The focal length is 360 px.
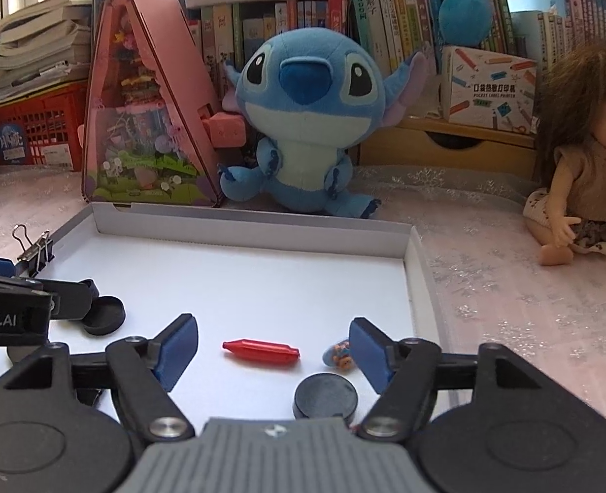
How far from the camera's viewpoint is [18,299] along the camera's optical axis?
106mm

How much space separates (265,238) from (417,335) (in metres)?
0.149

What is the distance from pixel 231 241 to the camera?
31.5cm

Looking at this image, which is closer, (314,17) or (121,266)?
(121,266)

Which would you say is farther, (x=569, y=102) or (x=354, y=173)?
(x=354, y=173)

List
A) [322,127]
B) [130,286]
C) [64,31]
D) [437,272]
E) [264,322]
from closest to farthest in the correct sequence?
[264,322]
[130,286]
[437,272]
[322,127]
[64,31]

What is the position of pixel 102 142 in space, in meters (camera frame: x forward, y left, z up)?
(0.368, 0.231, 0.120)

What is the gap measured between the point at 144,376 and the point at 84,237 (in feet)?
0.970

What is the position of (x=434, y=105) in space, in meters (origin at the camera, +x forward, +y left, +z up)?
(0.422, -0.170, 0.176)

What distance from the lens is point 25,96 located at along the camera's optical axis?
0.407m

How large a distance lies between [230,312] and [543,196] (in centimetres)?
35.9

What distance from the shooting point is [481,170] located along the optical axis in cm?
41.6

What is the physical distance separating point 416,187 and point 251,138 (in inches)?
7.72

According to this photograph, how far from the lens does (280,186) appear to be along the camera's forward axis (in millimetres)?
358

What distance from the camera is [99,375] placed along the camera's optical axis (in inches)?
3.07

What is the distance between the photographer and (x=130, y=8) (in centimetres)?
27.5

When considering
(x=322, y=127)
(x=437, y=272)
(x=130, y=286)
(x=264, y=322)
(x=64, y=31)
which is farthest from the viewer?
(x=64, y=31)

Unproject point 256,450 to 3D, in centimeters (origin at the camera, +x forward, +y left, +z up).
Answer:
(5.2, 0.7, -3.2)

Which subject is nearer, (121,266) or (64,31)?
(121,266)

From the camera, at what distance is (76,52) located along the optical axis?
0.385m

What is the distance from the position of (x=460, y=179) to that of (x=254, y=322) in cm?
31.3

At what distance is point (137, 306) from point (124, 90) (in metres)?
0.249

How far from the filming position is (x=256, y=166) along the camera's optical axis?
0.386 meters
